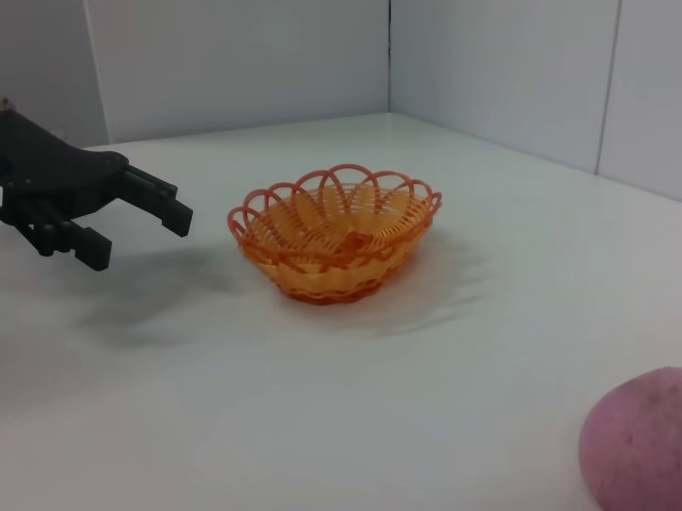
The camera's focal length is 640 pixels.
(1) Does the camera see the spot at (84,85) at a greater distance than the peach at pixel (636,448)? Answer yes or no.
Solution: yes
